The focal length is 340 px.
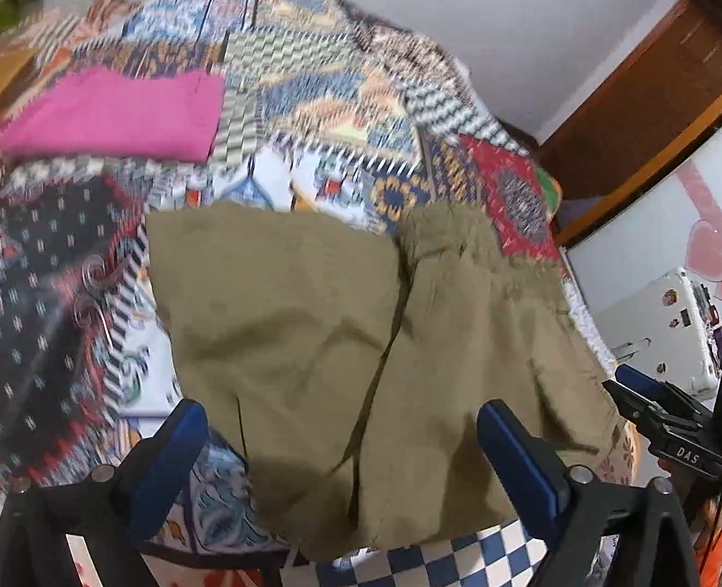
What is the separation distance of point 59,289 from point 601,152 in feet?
7.617

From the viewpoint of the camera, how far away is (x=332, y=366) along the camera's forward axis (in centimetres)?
14.3

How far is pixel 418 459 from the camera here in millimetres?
116

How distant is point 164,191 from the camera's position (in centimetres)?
21.3

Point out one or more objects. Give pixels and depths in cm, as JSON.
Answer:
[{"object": "folded pink garment", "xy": [117, 115], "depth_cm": 22.5}]

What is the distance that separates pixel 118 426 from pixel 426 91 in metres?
0.500

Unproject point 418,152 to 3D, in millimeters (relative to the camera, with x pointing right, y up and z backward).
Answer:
(59, 141, -313)

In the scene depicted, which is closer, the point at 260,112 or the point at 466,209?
the point at 466,209

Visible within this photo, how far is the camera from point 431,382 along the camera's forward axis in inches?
5.36

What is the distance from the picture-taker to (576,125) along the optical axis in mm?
1667

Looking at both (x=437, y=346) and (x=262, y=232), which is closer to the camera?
(x=437, y=346)

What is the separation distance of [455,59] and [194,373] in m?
0.728

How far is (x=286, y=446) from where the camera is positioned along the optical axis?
0.116 metres

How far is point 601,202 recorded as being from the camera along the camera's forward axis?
3.585 feet

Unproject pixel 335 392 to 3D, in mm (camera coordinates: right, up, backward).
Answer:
(-11, -41, -136)

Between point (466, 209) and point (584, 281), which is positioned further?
point (584, 281)

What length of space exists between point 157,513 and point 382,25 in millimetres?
724

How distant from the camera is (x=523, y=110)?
5.965 feet
